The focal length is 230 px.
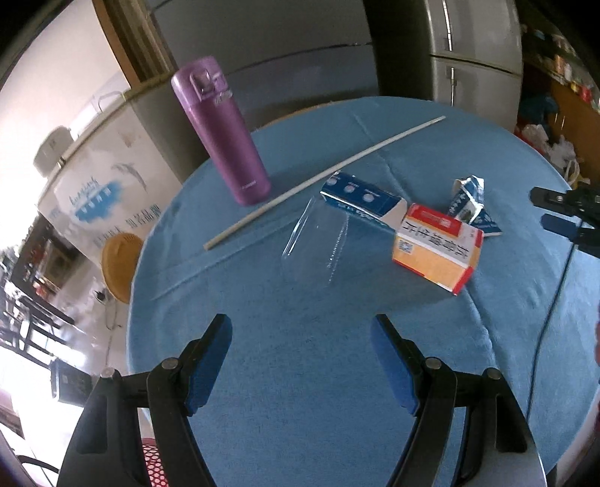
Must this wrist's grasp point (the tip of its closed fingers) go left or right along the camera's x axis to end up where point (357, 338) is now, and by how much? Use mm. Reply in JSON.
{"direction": "right", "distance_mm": 53}

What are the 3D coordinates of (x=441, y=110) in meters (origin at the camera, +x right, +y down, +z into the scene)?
(0.363, -0.375, 0.418)

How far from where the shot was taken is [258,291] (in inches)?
9.96

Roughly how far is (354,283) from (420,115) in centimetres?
46.5

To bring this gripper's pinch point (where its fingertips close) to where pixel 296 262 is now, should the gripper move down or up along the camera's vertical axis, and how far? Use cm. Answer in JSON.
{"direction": "up", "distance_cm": 2.8}

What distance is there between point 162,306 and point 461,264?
0.353 m

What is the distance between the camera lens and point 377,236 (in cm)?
25.6

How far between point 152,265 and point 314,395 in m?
0.313

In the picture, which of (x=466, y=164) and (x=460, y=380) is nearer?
(x=460, y=380)

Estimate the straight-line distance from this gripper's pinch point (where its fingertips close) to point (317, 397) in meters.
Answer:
0.101

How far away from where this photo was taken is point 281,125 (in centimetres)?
50.8

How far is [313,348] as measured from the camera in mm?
203

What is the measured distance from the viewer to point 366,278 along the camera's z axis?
230 millimetres

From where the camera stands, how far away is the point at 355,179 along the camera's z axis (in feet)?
0.800

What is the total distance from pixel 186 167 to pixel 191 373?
3.366ft

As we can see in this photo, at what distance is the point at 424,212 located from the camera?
7.92 inches

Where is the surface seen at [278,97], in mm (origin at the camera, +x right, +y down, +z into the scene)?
(-64, -482, 576)

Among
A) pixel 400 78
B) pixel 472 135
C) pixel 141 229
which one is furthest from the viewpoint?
pixel 141 229

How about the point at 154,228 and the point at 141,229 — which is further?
the point at 141,229

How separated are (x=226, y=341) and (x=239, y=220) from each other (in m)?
0.251

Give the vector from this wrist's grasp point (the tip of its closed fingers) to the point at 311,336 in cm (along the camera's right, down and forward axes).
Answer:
(1.1, 4.1, 8.0)

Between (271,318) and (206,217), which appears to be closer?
(271,318)

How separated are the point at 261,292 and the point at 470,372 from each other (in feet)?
0.768

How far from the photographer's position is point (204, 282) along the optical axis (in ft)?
0.916

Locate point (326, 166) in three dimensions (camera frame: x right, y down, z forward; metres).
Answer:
(0.044, -0.149, 0.357)

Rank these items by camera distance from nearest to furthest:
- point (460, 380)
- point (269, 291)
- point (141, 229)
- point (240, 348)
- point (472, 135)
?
point (460, 380) → point (240, 348) → point (269, 291) → point (472, 135) → point (141, 229)

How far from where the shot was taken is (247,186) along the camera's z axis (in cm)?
31.9
